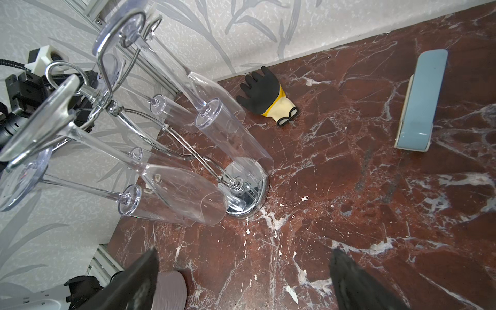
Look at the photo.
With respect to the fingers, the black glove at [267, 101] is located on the right.
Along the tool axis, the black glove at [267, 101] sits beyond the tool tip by 0.438 m.
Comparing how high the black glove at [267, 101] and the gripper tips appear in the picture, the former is higher.
